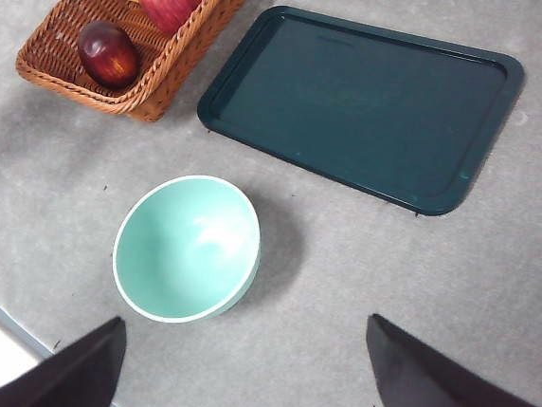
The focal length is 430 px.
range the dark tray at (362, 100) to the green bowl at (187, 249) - 21.1 cm
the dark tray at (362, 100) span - 27.1 cm
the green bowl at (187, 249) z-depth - 38.2 cm
